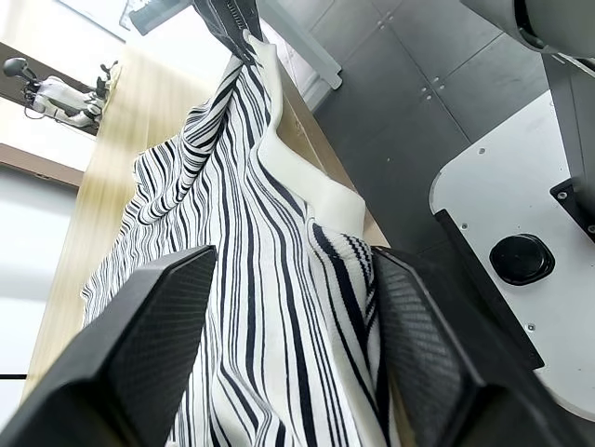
So how far is the surface at (275, 183) from the surface at (579, 233)? Give it in m. Just the number.

0.547

Could you tell me how far apart the surface at (544, 420) and the surface at (372, 284) really are? Give it in m. Just the number.

0.050

Checking: how far is the surface at (502, 196) from my camera right now? Give it in m. Just the number.

0.528

The surface at (579, 233) farther than the surface at (274, 131) by? Give it in m. Just the number.

0.296

Depth of the surface at (526, 195) minus depth of the surface at (372, 284)? Give it in m. Just the number.

0.412

